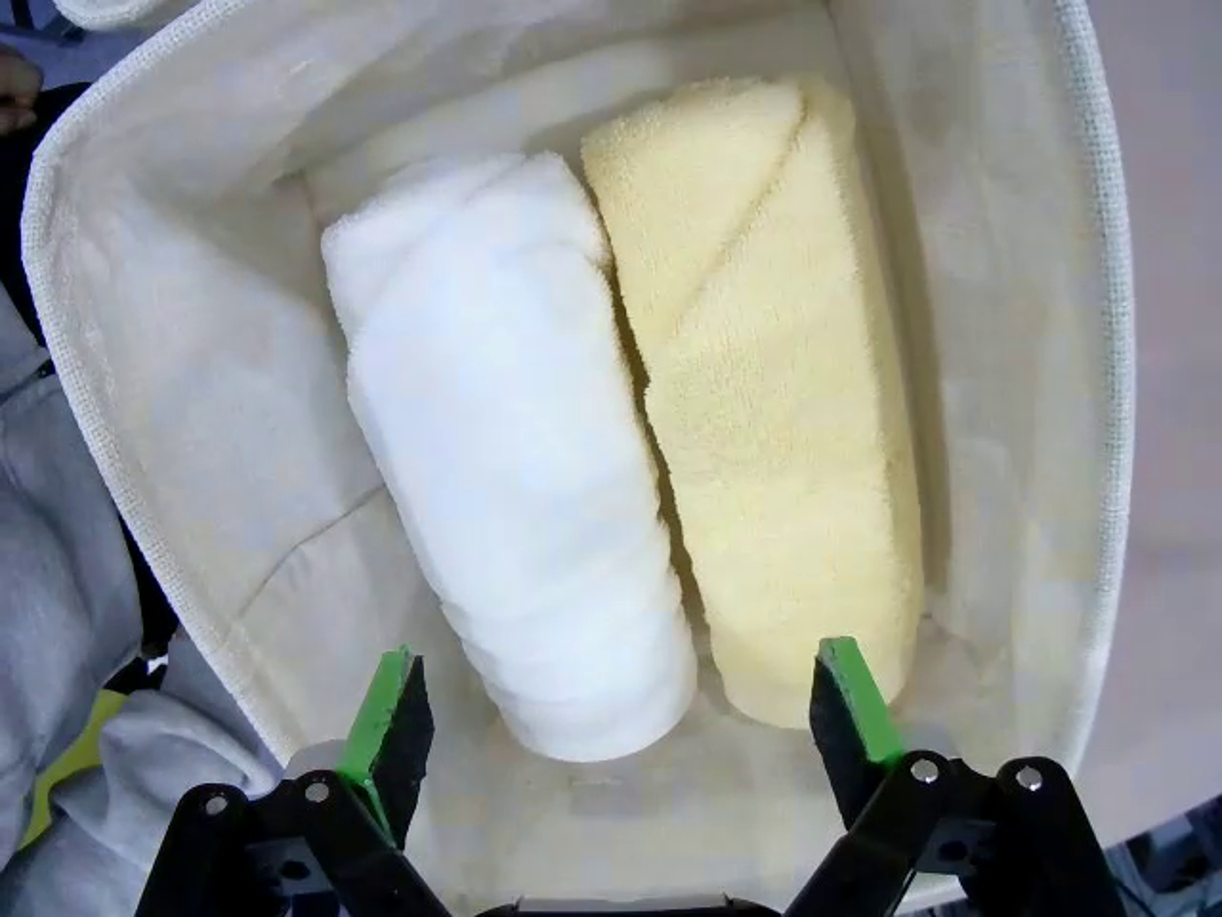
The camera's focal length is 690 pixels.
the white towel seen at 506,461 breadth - 3.3in
